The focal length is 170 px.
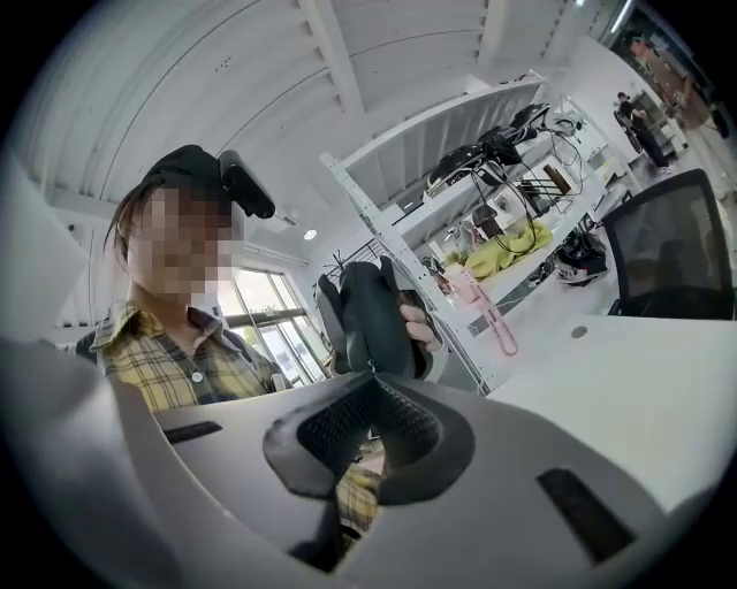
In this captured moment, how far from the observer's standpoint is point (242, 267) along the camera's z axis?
120.38 inches
